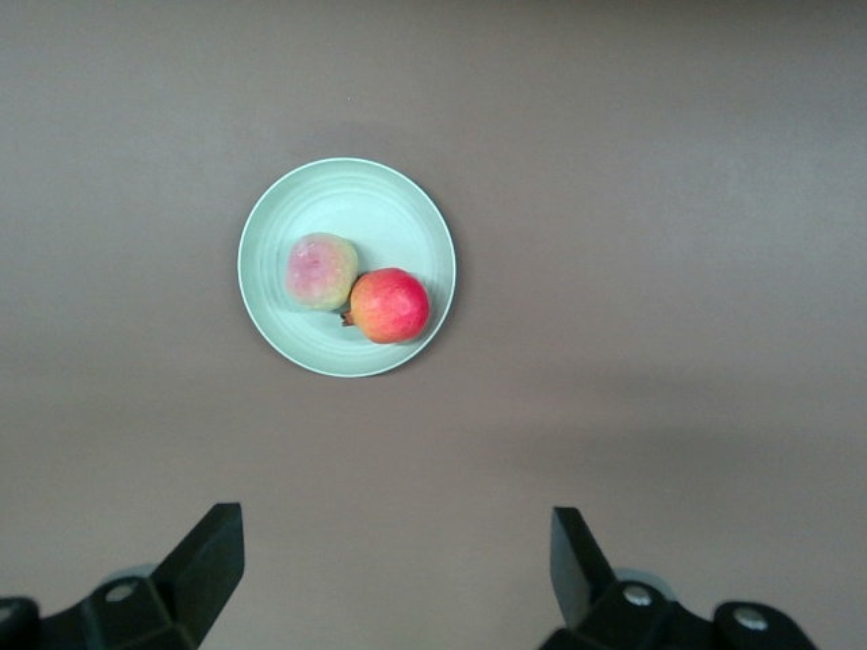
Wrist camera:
1. Does the end effector need a leftward or rightward shift to align with the plate near 392,203?
left
2. how far do I still have to push forward to be even with the plate near 392,203
A rough figure will do. Spell it out.
four hundred seven millimetres
